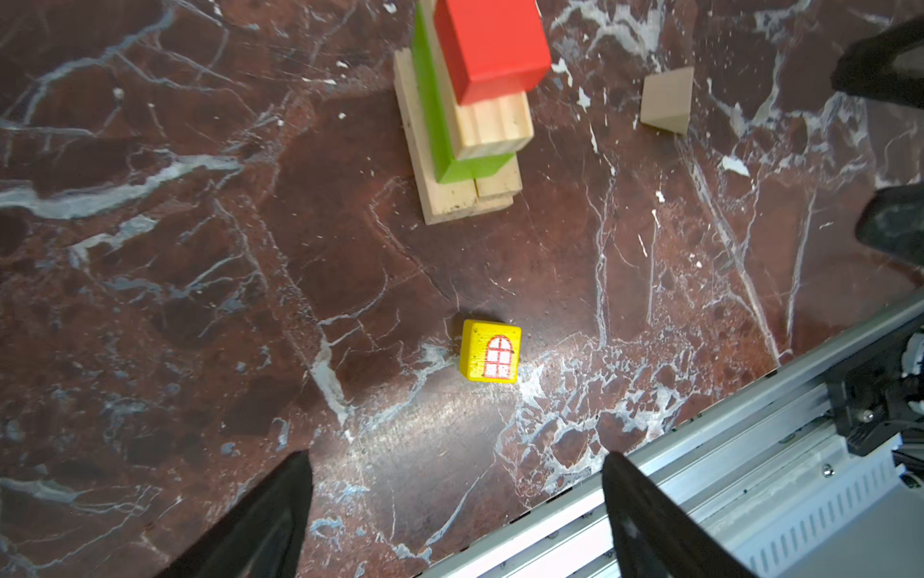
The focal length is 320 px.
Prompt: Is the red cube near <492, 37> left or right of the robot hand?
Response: Horizontally, the red cube near <492, 37> is offset from the gripper to the right.

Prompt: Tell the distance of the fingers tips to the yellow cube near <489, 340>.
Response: The yellow cube near <489, 340> sits 8.6 centimeters from the gripper's fingertips.

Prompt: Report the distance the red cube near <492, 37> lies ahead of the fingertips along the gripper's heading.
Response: Moving straight along its axis, the tool tip reaches the level of the red cube near <492, 37> after 6.3 centimeters.

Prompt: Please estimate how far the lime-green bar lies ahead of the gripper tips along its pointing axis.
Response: Along where the gripper points, the separation between its tips and the lime-green bar is 8.8 centimeters.

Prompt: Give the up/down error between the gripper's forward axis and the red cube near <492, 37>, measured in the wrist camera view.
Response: To line the gripper up with the red cube near <492, 37> in its own frame, it must move 10.8 centimeters up.

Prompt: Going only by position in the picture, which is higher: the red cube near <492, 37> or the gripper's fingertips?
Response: The red cube near <492, 37> is higher in the picture.

